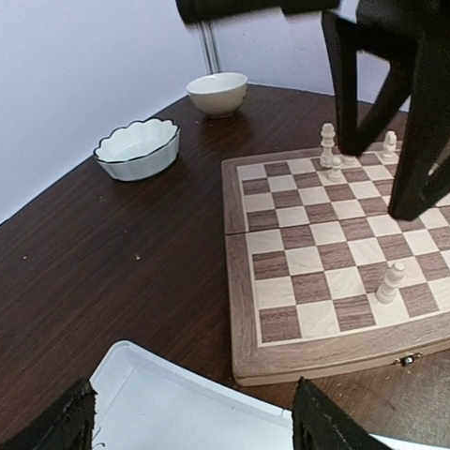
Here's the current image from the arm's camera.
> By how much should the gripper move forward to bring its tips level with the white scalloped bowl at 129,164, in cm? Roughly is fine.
Around 37 cm.
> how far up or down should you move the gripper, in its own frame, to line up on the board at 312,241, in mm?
34 mm down.
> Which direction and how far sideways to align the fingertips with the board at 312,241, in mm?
110 mm to the right.
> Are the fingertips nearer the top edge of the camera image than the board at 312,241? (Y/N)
N.
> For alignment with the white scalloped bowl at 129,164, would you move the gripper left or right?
Left.
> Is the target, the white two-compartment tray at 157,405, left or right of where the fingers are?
Left.
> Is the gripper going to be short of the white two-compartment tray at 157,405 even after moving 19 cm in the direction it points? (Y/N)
N.
